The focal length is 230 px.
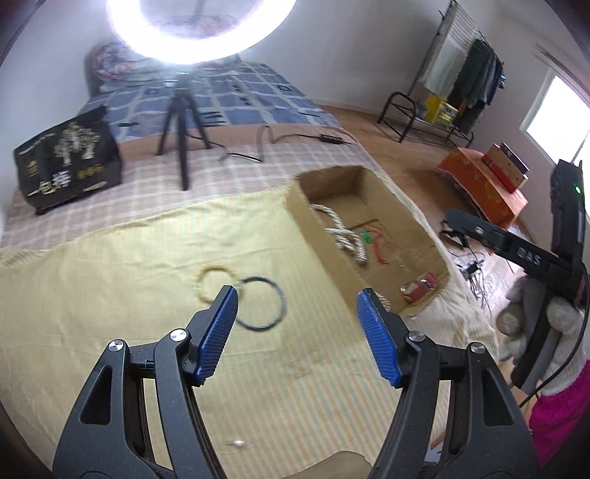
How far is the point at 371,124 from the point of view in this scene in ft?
5.699

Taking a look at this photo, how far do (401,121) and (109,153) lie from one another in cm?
252.0

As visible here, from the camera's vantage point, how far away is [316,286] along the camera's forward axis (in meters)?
0.305

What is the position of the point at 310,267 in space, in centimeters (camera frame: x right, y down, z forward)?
(2.1, 5.0, 32.1)

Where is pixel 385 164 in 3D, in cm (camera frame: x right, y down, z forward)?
(56.6, -42.9, 131.1)

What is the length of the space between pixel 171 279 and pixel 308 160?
1.230 ft

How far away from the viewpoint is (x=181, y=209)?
12.71 inches

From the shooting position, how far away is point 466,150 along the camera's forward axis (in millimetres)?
1303

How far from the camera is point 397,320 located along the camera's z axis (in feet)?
0.270

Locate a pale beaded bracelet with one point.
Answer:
(216,282)

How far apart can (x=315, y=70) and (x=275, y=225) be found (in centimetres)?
167.9

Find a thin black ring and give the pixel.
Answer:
(261, 303)

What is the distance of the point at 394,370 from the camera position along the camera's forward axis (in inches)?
2.42

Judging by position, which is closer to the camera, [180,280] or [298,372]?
[298,372]

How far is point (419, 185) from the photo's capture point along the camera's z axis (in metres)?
1.276

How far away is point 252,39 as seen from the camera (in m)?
0.245

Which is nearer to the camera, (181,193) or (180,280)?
(180,280)

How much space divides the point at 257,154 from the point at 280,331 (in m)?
0.359
